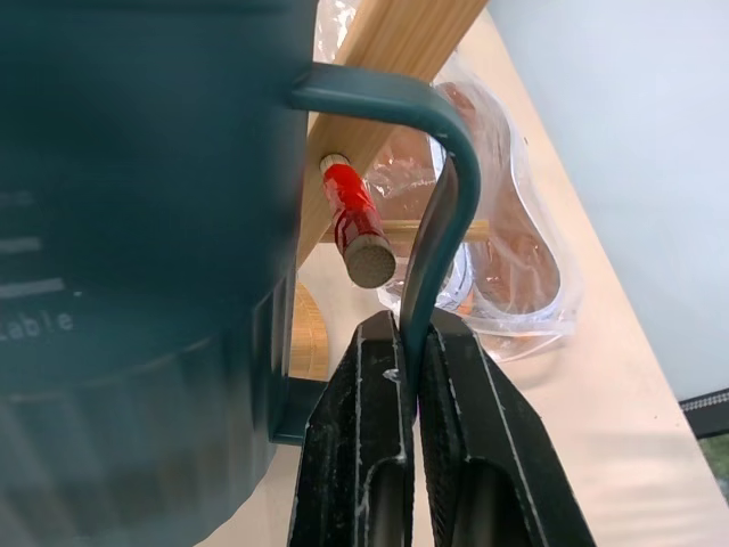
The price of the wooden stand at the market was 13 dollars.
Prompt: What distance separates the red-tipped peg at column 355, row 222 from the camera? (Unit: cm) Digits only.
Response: 8.3

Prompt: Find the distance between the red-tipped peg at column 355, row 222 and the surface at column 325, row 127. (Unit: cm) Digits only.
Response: 3.6

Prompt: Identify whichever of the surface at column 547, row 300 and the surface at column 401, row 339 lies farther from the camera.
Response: surface at column 547, row 300

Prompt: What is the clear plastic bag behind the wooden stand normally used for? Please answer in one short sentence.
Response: It is normally used for holding and protecting things such as food.

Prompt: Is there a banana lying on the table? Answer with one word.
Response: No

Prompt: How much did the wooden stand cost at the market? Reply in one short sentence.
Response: The wooden stand cost 13 dollars.

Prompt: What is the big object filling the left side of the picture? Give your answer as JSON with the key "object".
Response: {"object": "mug"}

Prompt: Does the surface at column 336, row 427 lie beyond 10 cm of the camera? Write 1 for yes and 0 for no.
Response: 0

